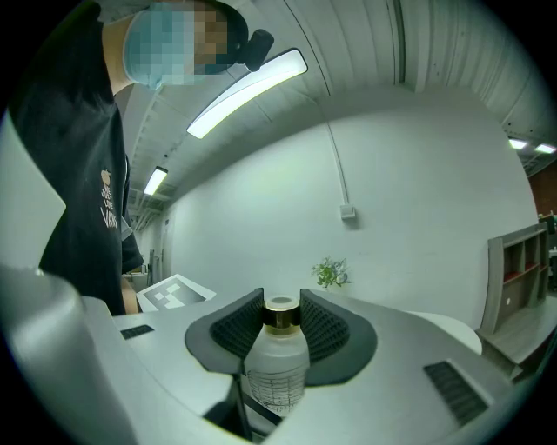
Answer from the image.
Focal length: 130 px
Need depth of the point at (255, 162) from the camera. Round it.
1.41 meters.

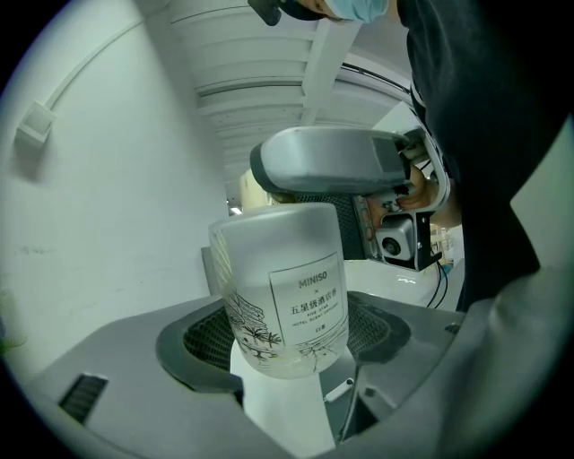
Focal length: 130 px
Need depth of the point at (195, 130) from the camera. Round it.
1.04 meters.

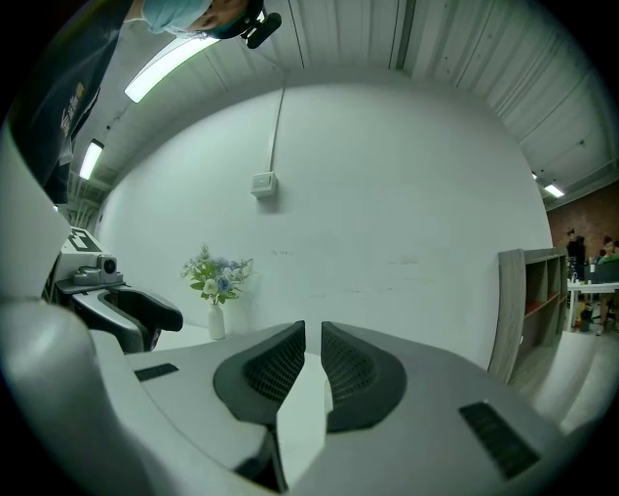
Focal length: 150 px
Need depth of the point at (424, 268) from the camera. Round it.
0.46 meters.

